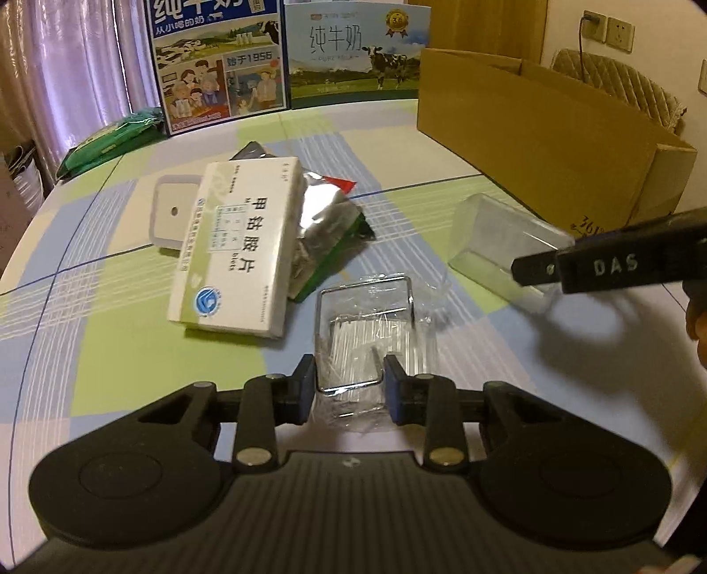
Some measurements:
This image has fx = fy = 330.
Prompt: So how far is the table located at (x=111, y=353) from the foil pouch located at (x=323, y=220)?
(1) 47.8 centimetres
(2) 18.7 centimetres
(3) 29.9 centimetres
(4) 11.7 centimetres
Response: (2)

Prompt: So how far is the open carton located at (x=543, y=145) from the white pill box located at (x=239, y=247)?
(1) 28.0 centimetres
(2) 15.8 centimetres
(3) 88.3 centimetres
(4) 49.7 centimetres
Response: (1)

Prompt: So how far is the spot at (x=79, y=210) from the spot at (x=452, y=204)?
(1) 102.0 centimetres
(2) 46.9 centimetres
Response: (2)

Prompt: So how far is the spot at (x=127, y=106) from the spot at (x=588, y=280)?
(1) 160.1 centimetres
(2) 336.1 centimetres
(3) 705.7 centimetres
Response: (1)

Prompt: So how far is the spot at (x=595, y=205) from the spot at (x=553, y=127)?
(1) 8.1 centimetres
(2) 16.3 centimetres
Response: (1)

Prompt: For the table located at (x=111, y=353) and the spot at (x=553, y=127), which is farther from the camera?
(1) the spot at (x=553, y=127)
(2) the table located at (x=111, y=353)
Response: (1)

